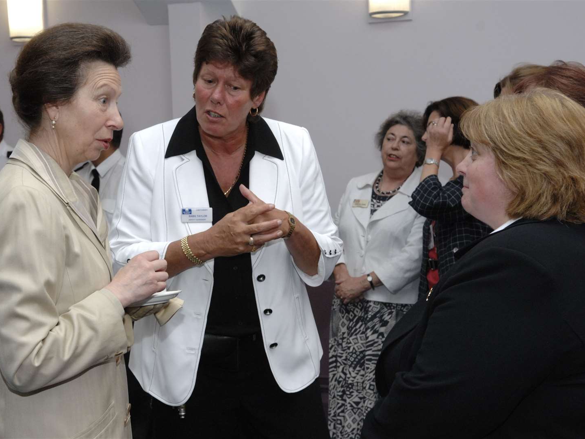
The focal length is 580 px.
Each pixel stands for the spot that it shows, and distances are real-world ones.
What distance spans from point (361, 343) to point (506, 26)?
2902mm

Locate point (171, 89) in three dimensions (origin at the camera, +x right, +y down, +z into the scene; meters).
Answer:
(-1.06, -1.14, 5.07)

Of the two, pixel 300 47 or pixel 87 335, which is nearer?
pixel 87 335

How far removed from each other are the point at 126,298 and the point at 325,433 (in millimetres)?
884

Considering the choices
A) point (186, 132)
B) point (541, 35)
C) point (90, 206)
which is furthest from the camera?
point (541, 35)

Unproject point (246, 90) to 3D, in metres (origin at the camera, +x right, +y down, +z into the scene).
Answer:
(-0.15, -0.41, 1.86)

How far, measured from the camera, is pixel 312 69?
15.8 ft

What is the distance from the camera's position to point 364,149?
4.82m

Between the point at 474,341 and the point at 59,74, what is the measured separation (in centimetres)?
107

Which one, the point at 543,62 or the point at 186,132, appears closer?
the point at 186,132

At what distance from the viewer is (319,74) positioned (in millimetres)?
4809

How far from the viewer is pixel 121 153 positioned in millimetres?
5235

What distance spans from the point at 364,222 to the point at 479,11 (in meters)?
2.30

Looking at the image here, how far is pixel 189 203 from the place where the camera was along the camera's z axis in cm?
180

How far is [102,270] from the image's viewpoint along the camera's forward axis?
1.37 metres

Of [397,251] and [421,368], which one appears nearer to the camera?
[421,368]

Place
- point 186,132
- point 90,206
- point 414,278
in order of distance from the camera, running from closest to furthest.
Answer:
point 90,206 < point 186,132 < point 414,278

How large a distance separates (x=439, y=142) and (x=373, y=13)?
213 cm

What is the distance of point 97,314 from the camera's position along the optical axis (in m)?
1.23

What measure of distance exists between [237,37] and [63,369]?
110cm

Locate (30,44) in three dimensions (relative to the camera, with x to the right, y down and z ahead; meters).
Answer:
(-0.61, -0.41, 1.34)

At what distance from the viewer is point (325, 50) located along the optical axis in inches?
188

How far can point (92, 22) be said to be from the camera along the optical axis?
5141mm
